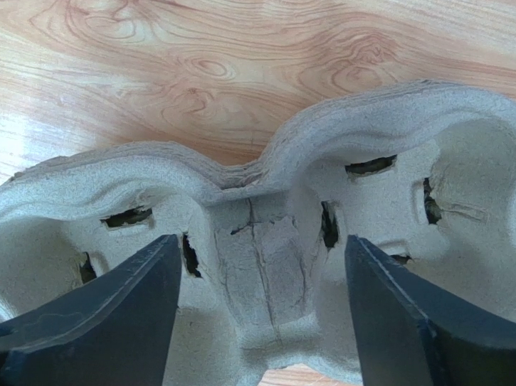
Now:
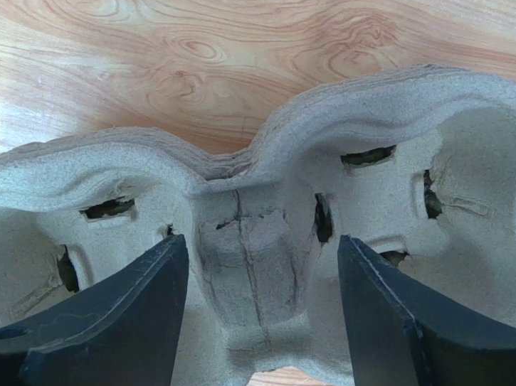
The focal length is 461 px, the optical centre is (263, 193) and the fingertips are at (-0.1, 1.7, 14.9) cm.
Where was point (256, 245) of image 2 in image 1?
[268, 249]
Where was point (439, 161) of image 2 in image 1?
[437, 169]
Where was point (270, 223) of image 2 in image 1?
[281, 228]
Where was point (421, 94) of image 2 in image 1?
[418, 108]
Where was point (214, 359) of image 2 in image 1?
[229, 358]
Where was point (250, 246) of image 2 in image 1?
[262, 249]
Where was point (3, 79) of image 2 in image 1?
[28, 98]
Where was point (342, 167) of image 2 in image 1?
[347, 176]
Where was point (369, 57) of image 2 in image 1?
[370, 72]
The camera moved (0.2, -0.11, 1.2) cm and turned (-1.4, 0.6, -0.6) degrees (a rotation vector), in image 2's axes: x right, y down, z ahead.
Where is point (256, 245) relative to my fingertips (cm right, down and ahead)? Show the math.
In image 1: (268, 249)
Lens distortion: small
Corrected for the turn = (268, 249) rotated by (1.4, -0.6, 0.6) degrees = (263, 238)
Shift in x = 263 − 256 = 7 px, too small to triangulate
Depth ≈ 13.9 cm
Right of the camera = (x − centre x) × depth ÷ focal length = (256 − 263) × 13.9 ÷ 461 = -0.2 cm
Down from the camera = (y − centre y) × depth ÷ focal length = (245 − 193) × 13.9 ÷ 461 = 1.6 cm
Offset = (right, down, depth) − fingertips = (-0.2, 1.6, 13.9) − (-0.1, 1.7, 14.9) = (-0.1, -0.1, -1.0) cm
Between the fingers? yes
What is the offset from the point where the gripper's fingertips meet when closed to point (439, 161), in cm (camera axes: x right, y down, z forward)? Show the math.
In image 1: (437, 169)
Lens distortion: small
Corrected for the turn = (437, 169) rotated by (1.4, -0.6, 0.6) degrees = (432, 160)
Shift in x = 432 − 439 = -7 px, too small to triangulate
Depth ≈ 18.7 cm
Right of the camera = (x − centre x) × depth ÷ focal length = (439 − 263) × 18.7 ÷ 461 = 7.1 cm
Down from the camera = (y − centre y) × depth ÷ focal length = (161 − 193) × 18.7 ÷ 461 = -1.3 cm
Offset = (right, down, depth) − fingertips = (7.1, -1.3, 18.7) − (-0.1, 1.7, 14.9) = (7.2, -3.0, 3.8) cm
Between the fingers? no
